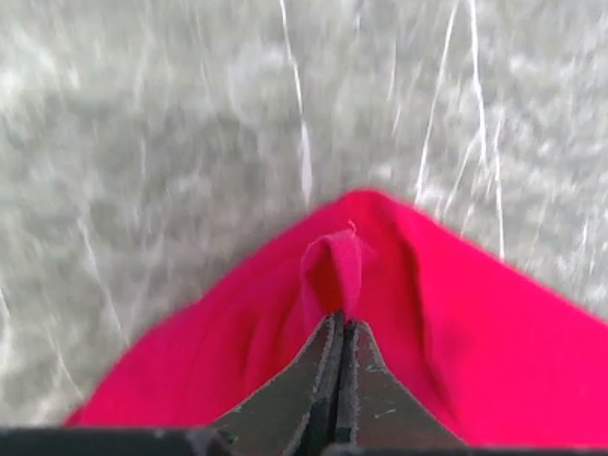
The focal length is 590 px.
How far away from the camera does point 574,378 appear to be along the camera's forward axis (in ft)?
1.097

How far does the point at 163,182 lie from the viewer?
0.238 meters

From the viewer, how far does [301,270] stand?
0.250 meters

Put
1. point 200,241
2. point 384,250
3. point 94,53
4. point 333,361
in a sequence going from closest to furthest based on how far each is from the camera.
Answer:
point 333,361 < point 94,53 < point 200,241 < point 384,250

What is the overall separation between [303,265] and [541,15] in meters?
0.187

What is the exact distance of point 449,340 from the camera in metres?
0.291

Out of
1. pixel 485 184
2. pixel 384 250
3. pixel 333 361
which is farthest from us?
pixel 485 184

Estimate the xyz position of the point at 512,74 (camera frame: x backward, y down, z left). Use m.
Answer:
(-0.300, -0.080, -0.108)

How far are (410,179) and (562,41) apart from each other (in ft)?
0.401

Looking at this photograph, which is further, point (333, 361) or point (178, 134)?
point (178, 134)

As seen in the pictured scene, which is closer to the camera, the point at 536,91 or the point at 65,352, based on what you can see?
the point at 65,352

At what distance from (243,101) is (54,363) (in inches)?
4.91

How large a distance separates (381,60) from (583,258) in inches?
6.78

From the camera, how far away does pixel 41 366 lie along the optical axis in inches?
8.95

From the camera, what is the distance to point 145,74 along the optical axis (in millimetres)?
232

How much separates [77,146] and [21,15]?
1.82 inches

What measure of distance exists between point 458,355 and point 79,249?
0.606ft

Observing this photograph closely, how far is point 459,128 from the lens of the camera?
11.43 inches

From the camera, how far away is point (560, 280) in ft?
1.076

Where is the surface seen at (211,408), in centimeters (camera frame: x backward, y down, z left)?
(-24.0, 7.3, 3.7)

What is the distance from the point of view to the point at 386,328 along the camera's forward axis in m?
0.278

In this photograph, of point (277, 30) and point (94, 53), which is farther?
point (277, 30)

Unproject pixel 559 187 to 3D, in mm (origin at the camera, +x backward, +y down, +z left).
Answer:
(-320, -23, -144)
